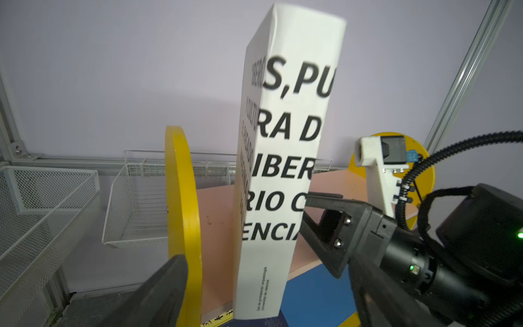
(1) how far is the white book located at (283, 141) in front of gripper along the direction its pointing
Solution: About 40 millimetres
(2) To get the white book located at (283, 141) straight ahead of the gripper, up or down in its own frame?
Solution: Up
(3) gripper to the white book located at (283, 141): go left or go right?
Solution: Right
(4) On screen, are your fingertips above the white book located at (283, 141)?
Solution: No
